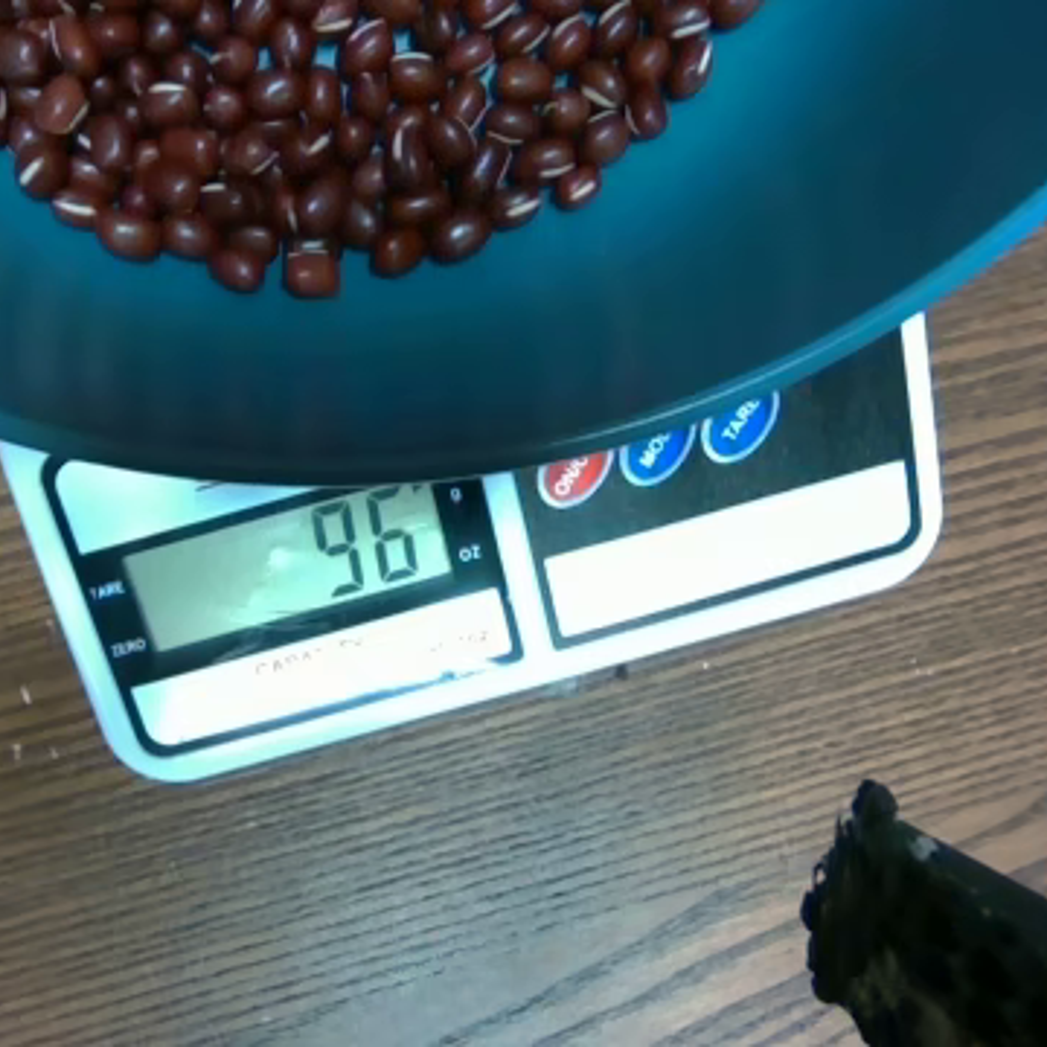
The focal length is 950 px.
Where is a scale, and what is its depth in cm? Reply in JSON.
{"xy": [292, 615], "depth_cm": 16.0}
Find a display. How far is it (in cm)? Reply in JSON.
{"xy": [350, 548], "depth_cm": 15.8}
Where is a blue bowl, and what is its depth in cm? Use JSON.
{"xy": [894, 129], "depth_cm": 9.4}
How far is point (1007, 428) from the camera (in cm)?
18.0
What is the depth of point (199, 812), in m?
0.180
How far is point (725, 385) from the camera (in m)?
0.077
